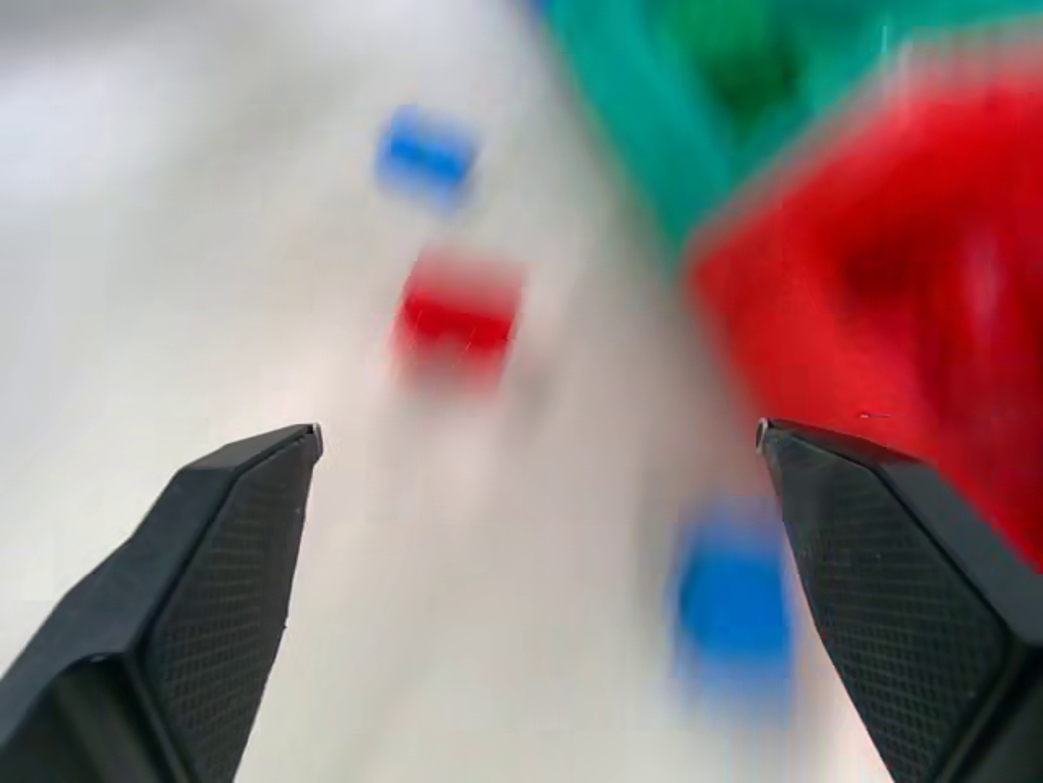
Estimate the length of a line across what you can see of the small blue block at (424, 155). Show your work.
Real span ≈ 3.6 cm
Opposite edges: (383, 138), (468, 173)
Span in the image = √((468 − 383)² + (173 − 138)²) = 92 px
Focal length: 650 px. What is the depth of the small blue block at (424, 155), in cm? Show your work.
Distance from the camera = focal length × real span ÷ span in the image = 650 × 3.6 ÷ 92 = 25.4 cm
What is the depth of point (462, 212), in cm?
23.4
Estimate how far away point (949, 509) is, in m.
0.068
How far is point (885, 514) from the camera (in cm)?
7.1
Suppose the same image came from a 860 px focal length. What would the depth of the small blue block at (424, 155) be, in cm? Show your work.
Distance from the camera = focal length × real span ÷ span in the image = 860 × 3.6 ÷ 92 = 33.7 cm
